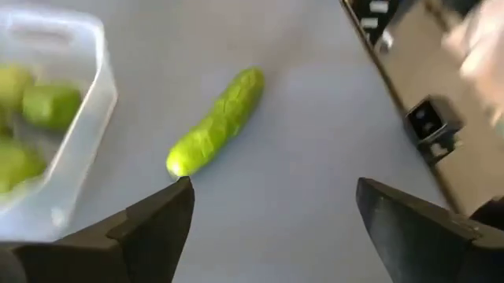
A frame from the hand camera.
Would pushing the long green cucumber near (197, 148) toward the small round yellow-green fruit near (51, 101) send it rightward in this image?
no
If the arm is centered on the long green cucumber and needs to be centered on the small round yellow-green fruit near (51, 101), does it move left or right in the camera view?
left
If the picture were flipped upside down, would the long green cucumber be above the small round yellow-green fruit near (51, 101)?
yes
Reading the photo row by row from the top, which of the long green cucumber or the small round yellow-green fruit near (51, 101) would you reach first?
the small round yellow-green fruit
